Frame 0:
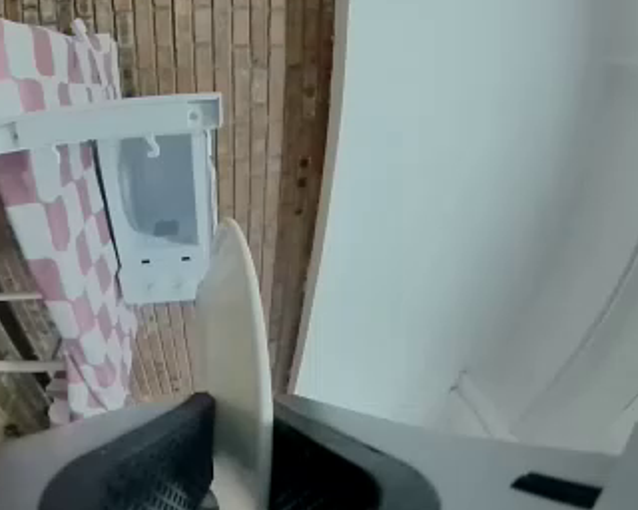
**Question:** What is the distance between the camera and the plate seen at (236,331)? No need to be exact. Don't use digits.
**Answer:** ten centimetres

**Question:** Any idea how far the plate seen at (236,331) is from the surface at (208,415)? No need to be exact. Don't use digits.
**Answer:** three centimetres

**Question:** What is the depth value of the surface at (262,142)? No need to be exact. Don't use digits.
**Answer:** ninety-nine centimetres

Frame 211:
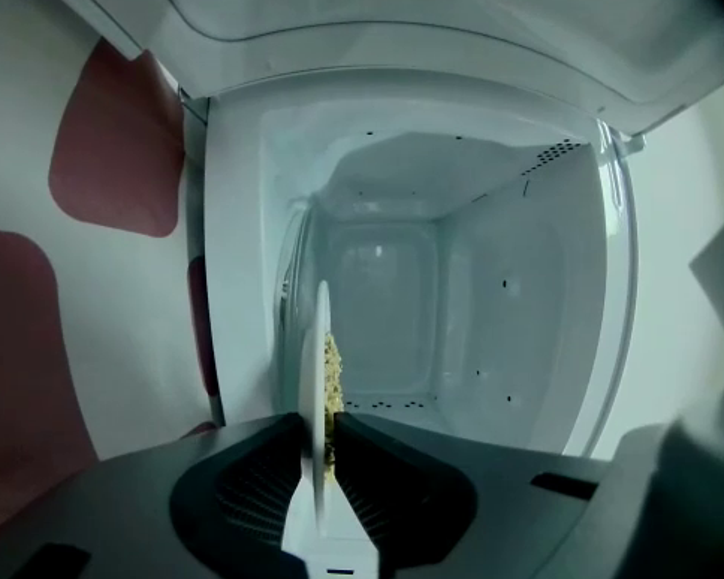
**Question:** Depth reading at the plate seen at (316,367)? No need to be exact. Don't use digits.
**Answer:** ten centimetres

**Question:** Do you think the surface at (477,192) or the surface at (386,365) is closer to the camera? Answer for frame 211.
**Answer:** the surface at (477,192)

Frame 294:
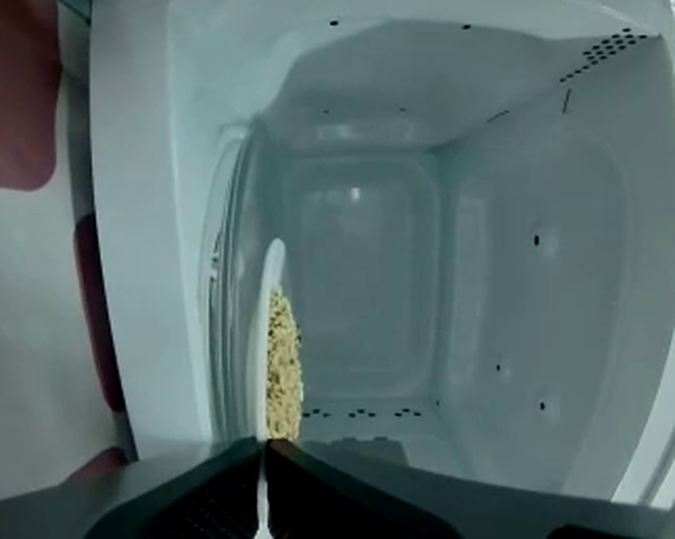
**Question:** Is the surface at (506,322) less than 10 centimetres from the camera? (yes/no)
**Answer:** no

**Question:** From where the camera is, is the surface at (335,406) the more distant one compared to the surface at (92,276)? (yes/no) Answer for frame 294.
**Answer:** yes

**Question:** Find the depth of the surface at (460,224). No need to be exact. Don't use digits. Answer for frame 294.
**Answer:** thirty-one centimetres

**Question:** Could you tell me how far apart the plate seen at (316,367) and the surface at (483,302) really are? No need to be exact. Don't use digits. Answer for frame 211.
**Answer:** twenty-two centimetres

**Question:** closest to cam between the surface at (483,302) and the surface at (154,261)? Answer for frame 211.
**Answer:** the surface at (154,261)

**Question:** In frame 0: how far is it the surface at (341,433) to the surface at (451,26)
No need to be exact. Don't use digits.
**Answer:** one hundred twenty-four centimetres

